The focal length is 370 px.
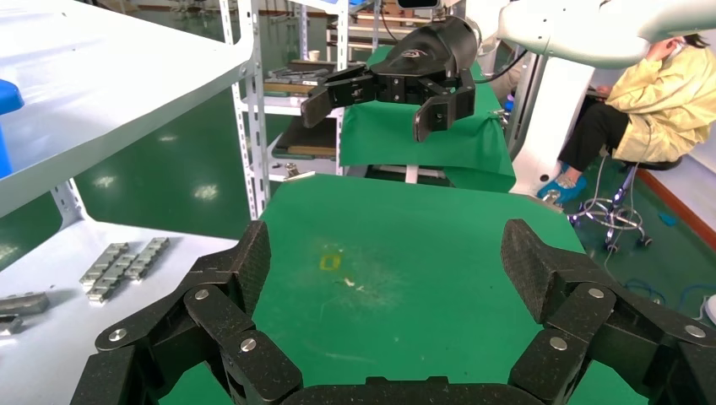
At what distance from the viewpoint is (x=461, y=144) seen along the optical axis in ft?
5.599

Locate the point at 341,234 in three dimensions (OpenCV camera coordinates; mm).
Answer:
(-35, 55, 742)

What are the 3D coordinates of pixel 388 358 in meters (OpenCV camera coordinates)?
(0.042, 0.212, 0.514)

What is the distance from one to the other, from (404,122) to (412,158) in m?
0.178

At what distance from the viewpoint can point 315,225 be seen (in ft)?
2.480

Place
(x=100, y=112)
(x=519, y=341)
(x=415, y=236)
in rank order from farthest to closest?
(x=415, y=236)
(x=519, y=341)
(x=100, y=112)

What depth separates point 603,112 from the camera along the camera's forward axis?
2.208m

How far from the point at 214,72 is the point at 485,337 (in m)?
0.557

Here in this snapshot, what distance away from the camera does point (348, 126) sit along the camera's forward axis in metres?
1.671

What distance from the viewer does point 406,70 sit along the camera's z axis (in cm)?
37.3

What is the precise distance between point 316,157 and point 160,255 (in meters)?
1.548

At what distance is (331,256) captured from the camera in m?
0.682

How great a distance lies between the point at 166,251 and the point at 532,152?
234.2 centimetres

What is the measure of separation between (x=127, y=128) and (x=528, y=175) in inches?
103.45

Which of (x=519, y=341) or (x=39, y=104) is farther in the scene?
(x=519, y=341)

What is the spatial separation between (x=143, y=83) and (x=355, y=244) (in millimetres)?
435

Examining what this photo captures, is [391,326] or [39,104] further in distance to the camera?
[391,326]

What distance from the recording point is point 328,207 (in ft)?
2.669

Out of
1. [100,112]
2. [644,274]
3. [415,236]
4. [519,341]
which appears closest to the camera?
[100,112]

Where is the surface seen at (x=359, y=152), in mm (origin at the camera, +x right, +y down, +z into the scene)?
(2, -257, 1729)

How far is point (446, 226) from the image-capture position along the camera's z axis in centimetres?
78.6

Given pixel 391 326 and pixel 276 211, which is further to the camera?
pixel 276 211

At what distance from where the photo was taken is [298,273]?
0.640 metres
